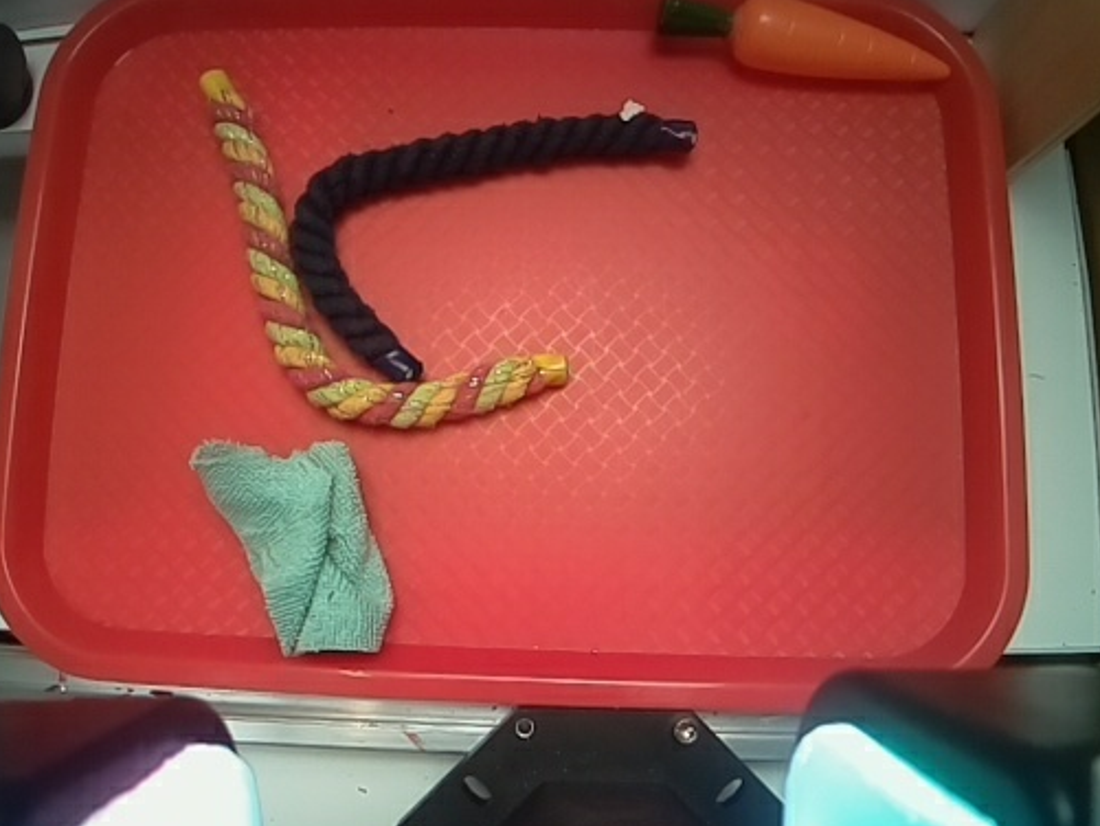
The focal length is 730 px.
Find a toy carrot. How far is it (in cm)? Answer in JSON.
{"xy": [828, 38], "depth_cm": 27.5}
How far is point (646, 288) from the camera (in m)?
0.28
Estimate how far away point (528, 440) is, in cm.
27.5
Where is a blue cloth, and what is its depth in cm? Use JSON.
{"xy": [308, 541], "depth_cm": 25.9}
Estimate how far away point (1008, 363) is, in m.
0.27
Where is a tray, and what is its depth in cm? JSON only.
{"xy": [751, 383], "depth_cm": 27.7}
